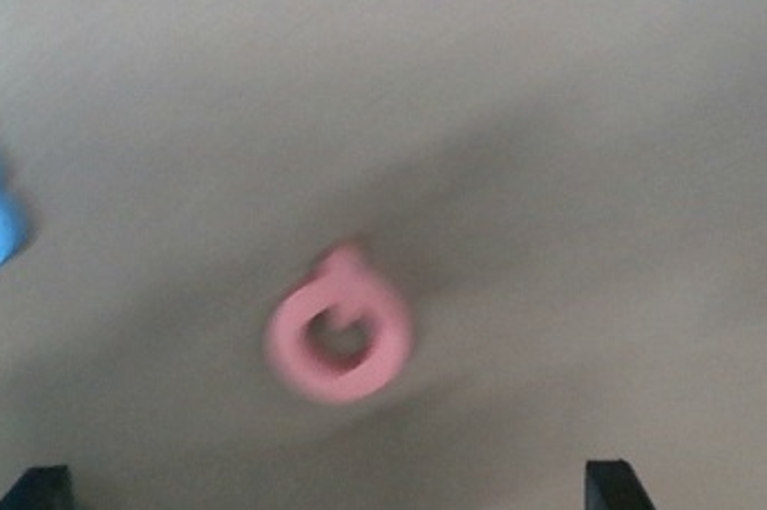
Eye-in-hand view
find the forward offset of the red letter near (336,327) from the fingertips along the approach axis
54 mm
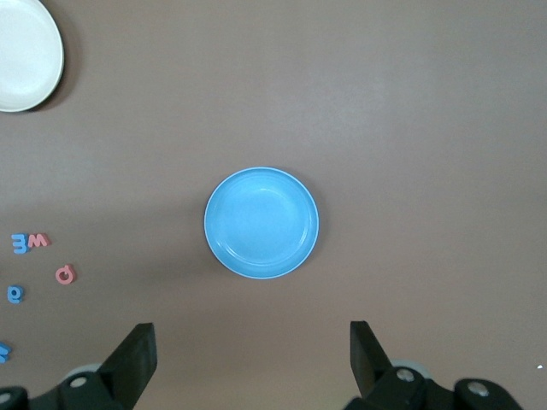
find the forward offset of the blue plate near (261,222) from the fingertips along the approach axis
428 mm
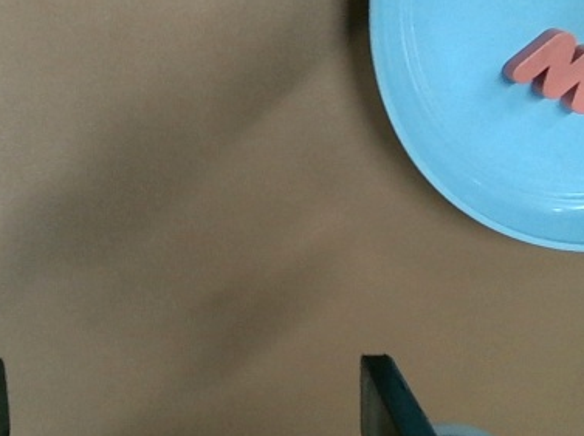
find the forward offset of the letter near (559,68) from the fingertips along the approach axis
65 mm
